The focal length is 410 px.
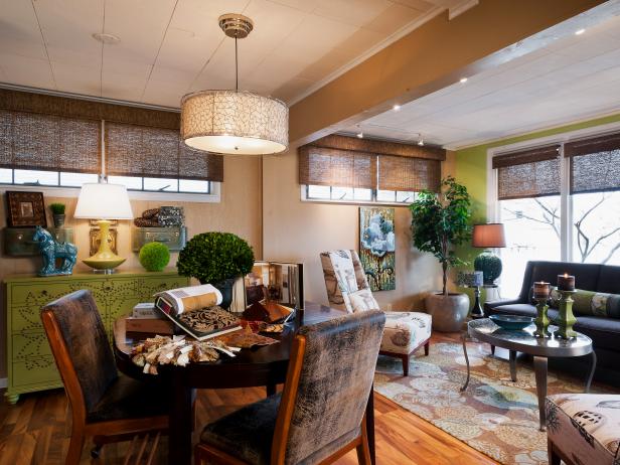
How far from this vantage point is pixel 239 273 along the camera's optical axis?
197 centimetres

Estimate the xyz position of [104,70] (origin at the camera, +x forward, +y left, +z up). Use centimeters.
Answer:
(296, 149, 117)

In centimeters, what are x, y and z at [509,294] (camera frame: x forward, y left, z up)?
(504, -246, -76)

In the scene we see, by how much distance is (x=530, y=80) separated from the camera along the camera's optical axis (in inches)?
125

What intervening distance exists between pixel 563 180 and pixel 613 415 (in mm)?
3382

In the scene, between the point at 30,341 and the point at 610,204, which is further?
the point at 610,204

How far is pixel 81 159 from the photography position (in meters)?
3.45

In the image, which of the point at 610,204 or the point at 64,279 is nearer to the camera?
the point at 64,279

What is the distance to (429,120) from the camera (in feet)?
14.0

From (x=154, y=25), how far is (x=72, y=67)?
3.22 ft

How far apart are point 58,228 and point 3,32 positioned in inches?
58.0

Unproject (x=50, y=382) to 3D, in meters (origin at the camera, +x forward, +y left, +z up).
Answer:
(3.01, 1.91, -1.11)

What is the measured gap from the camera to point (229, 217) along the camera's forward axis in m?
4.05

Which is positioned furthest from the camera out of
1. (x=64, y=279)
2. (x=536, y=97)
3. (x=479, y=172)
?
(x=479, y=172)

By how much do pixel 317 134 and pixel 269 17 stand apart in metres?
1.29

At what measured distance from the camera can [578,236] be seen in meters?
4.36

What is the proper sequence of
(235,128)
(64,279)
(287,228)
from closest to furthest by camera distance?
(235,128), (64,279), (287,228)

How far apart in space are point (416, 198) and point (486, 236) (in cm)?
101

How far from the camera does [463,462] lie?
218 centimetres

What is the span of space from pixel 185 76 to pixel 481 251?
4015mm

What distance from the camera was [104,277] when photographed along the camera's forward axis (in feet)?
10.3

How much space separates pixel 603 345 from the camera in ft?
10.5

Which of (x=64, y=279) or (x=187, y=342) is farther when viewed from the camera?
(x=64, y=279)
